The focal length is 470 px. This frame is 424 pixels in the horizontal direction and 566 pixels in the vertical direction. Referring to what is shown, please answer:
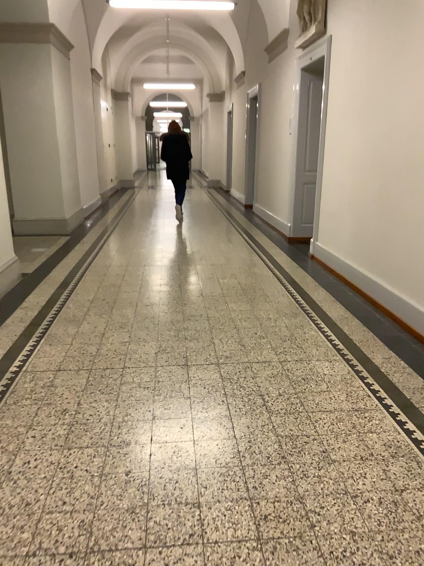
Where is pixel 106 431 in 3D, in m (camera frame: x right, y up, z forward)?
(-0.51, -0.74, 2.25)

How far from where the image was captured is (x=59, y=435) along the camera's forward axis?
2211 millimetres

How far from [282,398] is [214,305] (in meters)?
1.54

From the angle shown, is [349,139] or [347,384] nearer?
[347,384]

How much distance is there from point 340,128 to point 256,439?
3.54m

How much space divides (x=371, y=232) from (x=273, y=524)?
119 inches

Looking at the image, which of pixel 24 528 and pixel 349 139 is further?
pixel 349 139

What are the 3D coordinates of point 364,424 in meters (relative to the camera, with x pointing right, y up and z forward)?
(0.75, -0.73, 2.29)

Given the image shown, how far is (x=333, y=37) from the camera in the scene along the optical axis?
4.73 m

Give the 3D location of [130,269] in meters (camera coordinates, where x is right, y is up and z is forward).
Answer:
(-0.86, 0.07, 4.98)

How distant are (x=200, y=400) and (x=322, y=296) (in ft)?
6.66

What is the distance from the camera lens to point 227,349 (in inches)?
124

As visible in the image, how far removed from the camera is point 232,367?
2.90m

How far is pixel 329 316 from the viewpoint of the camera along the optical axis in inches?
146

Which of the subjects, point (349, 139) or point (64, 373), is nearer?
point (64, 373)

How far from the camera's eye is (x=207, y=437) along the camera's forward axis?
2203 mm

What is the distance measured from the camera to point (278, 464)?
2016 millimetres

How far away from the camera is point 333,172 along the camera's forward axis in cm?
484

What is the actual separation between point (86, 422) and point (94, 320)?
4.54ft

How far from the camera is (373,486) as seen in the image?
1890 mm

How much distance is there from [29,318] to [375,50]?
3.66 metres

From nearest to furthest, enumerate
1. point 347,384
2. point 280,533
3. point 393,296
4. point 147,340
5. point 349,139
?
point 280,533, point 347,384, point 147,340, point 393,296, point 349,139

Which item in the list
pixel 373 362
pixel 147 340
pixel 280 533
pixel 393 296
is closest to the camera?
pixel 280 533
